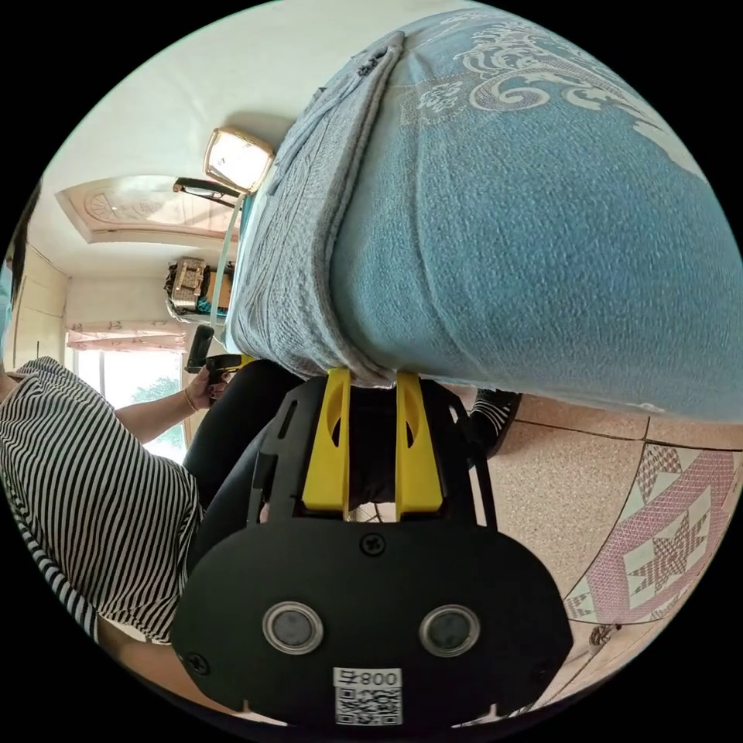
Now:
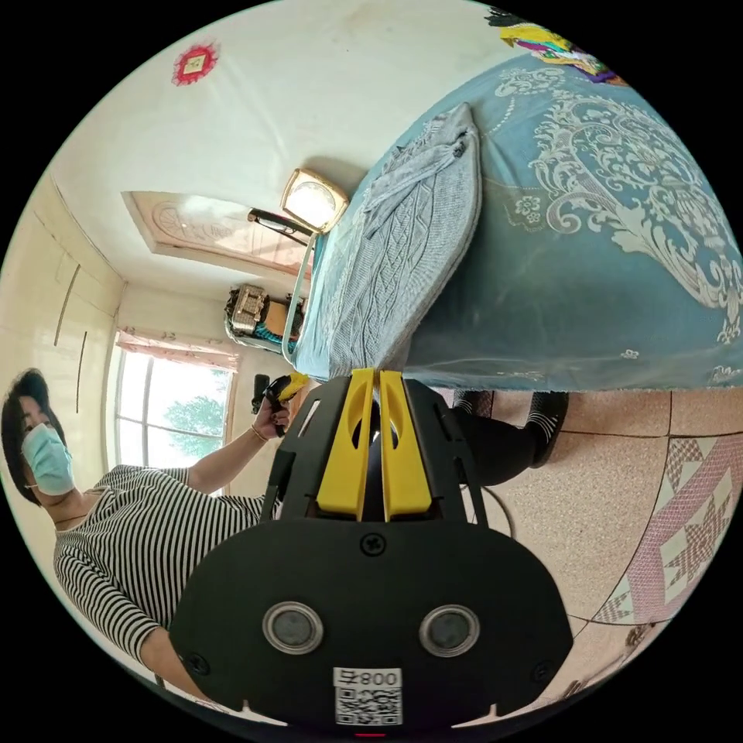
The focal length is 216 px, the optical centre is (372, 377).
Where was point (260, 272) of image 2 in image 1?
[196, 243]
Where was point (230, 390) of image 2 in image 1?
[181, 370]
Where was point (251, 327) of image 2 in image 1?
[192, 303]
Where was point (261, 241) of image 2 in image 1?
[192, 210]
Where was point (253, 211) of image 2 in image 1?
[178, 181]
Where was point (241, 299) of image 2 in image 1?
[179, 274]
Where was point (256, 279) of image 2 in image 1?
[193, 250]
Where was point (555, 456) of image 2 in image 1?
[506, 447]
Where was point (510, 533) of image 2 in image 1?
hidden
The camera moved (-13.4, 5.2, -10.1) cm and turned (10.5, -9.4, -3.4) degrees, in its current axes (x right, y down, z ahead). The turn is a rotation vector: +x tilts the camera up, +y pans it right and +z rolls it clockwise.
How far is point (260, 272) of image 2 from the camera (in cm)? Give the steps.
Same point in image 1: (196, 243)
Lens distortion: too large to triangulate
Depth by eye ≈ 194.3 cm
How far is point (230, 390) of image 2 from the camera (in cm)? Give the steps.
Same point in image 1: (181, 370)
Lens distortion: too large to triangulate
Depth by eye ≈ 270.6 cm
